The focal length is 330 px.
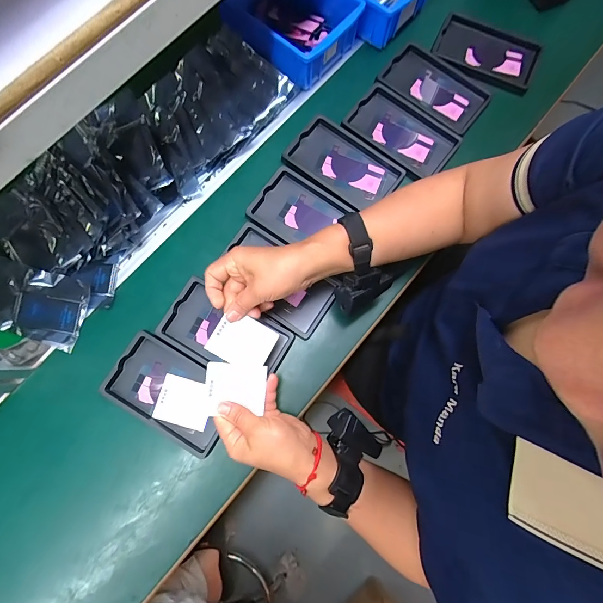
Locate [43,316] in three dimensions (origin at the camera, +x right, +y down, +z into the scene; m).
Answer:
(-0.338, 0.020, 0.437)

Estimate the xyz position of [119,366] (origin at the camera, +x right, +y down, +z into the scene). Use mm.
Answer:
(-231, 82, 423)

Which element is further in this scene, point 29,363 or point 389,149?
point 389,149

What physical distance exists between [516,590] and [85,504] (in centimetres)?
44.1

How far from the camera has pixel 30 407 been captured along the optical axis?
16.57 inches

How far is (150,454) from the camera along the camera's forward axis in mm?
411

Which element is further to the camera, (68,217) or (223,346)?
(68,217)

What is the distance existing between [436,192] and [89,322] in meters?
0.463

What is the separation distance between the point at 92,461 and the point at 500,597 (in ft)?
1.411

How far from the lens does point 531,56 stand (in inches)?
20.38

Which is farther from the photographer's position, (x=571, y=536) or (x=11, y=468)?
(x=11, y=468)

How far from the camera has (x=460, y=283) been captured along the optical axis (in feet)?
1.064

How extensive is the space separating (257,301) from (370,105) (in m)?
0.366

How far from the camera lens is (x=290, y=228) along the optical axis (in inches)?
18.56

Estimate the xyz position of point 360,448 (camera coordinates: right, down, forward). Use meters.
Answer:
(0.068, 0.170, 0.384)

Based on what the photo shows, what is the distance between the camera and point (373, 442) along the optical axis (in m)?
0.397

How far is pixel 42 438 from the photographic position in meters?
0.415

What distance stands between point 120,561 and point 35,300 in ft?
1.112

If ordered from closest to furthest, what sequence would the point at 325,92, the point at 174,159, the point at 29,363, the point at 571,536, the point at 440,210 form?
the point at 571,536
the point at 440,210
the point at 29,363
the point at 174,159
the point at 325,92

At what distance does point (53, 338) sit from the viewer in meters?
0.434

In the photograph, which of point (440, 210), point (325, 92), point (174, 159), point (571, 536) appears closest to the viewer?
point (571, 536)

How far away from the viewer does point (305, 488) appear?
1.118 ft

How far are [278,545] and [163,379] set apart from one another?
867 millimetres
